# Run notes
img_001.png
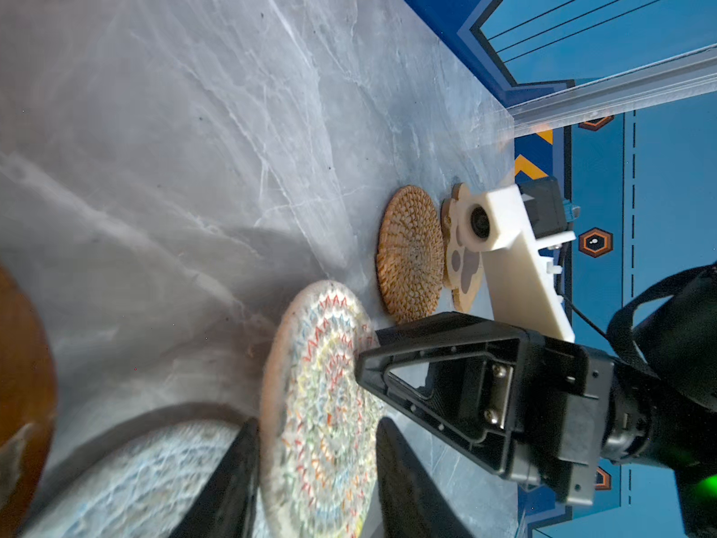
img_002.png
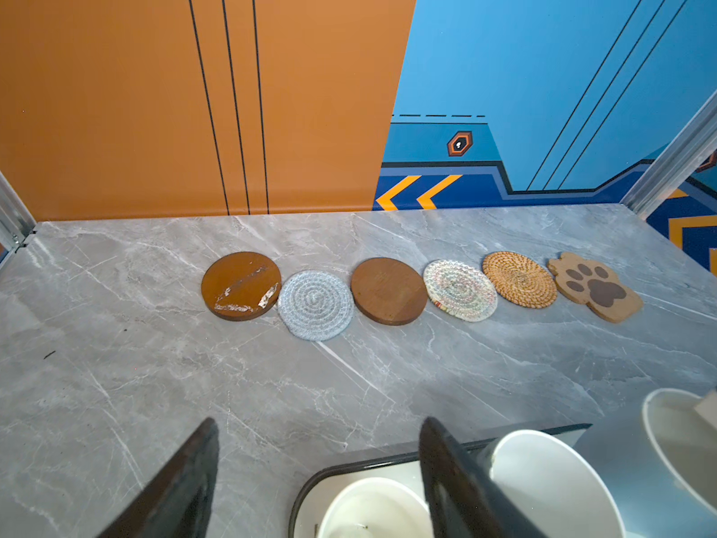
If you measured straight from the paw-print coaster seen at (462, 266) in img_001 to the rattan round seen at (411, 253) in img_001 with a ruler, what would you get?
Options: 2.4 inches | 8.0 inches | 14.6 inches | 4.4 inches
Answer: 4.4 inches
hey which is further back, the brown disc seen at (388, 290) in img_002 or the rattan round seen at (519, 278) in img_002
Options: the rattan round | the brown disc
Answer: the rattan round
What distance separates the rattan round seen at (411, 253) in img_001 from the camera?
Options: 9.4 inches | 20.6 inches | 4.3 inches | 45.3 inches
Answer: 9.4 inches
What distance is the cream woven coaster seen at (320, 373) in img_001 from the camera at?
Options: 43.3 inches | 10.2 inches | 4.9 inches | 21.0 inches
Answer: 4.9 inches
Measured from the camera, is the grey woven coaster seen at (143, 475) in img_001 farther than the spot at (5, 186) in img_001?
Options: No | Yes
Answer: Yes
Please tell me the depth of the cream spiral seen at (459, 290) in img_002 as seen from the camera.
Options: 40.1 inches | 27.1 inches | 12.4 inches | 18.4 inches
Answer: 18.4 inches
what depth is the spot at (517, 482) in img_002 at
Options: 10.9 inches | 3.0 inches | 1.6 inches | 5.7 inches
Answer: 10.9 inches
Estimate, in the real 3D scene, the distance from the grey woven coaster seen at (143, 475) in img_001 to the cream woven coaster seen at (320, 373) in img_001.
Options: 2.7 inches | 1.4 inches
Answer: 2.7 inches
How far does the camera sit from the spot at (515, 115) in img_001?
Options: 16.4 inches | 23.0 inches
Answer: 23.0 inches
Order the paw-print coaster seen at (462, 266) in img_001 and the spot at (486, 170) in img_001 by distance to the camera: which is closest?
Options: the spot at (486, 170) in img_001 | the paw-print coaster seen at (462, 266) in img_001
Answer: the paw-print coaster seen at (462, 266) in img_001
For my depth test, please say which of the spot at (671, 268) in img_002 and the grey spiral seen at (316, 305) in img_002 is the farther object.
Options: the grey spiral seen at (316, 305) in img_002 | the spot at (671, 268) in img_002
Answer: the spot at (671, 268) in img_002
